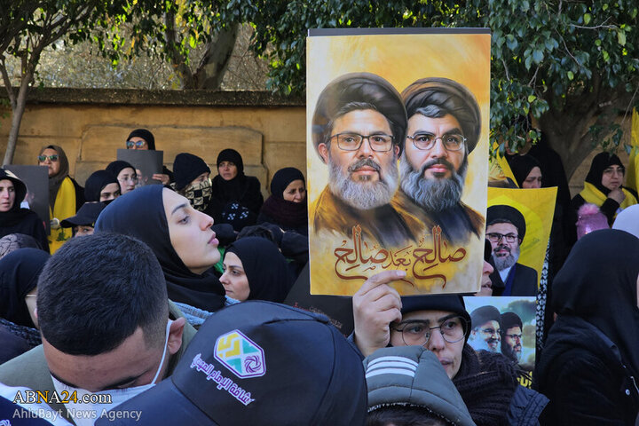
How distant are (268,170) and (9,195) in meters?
3.35

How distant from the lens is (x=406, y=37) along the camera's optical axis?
2801mm

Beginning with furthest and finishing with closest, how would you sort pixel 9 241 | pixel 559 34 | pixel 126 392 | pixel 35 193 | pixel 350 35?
pixel 35 193, pixel 559 34, pixel 9 241, pixel 350 35, pixel 126 392

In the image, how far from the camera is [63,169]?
7.21 meters

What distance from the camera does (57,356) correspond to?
1.53m

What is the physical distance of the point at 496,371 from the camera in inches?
105

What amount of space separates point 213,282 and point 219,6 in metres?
5.29

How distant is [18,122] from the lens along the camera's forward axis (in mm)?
8562

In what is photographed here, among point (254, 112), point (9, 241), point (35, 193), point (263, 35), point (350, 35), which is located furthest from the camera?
point (254, 112)

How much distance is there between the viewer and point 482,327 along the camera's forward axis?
358 centimetres

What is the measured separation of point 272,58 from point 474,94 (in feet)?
17.8

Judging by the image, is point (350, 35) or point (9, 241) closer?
point (350, 35)

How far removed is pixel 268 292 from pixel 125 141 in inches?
203

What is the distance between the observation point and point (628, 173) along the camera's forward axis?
7.07 m

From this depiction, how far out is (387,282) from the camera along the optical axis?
2766 millimetres

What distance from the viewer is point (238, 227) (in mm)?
6316

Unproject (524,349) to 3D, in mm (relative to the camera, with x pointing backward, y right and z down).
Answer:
(-3568, 934, 619)

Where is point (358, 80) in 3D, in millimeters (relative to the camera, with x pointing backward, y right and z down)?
(-2775, 140, -469)

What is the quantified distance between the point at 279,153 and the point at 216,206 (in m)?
1.90

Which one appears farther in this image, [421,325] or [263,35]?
[263,35]

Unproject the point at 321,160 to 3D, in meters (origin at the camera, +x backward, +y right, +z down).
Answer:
(-2.78, 0.01, -0.19)

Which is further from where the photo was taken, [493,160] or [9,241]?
[493,160]

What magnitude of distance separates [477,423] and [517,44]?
2.81m
